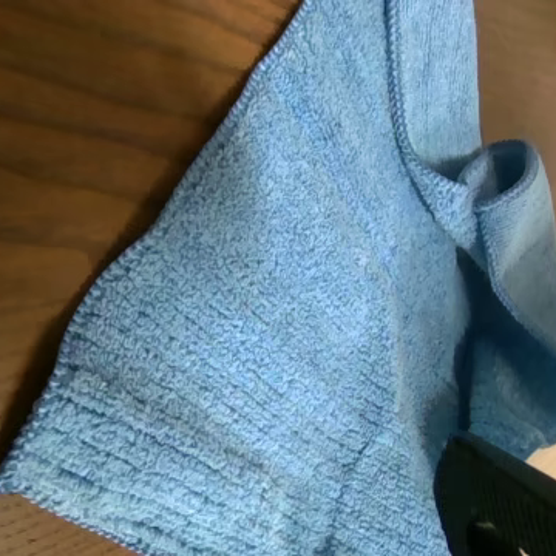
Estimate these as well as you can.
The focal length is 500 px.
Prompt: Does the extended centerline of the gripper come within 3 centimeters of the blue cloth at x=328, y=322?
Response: No

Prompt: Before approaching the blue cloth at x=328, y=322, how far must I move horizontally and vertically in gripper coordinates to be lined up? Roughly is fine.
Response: 5 centimeters right, then 2 centimeters down

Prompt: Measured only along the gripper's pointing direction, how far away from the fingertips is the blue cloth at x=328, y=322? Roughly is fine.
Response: 8 centimeters

